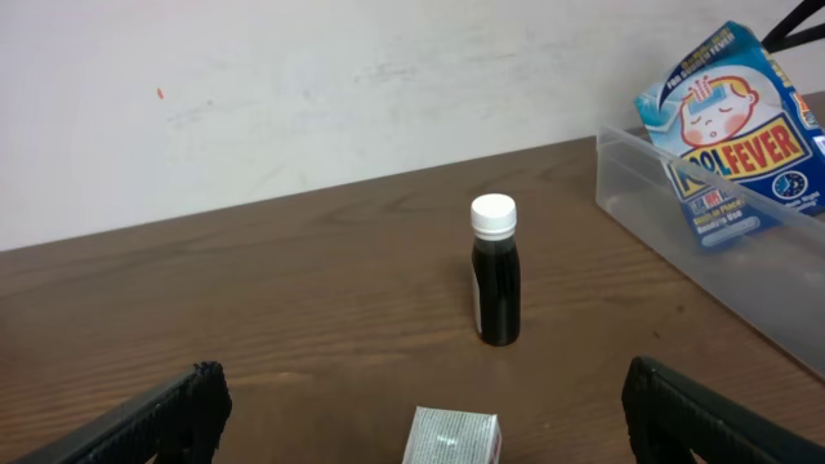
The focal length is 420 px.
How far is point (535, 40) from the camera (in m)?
0.56
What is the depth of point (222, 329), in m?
0.38
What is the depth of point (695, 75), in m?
0.37
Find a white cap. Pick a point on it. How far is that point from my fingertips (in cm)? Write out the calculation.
Where the fingertips would meet: pixel (411, 380), depth ≈ 9.5 cm
White cap: pixel (494, 206), depth ≈ 27.7 cm
Forward = object depth - fingertip depth = 27.7 - 9.5 = 18.2 cm
Right of the fingertips ≈ 5.3 cm
Down from the fingertips ≈ -5.1 cm
Straight-line distance = √(forward² + right² + down²) = √(18.2² + 5.3² + (-5.1)²) = 19.6 cm
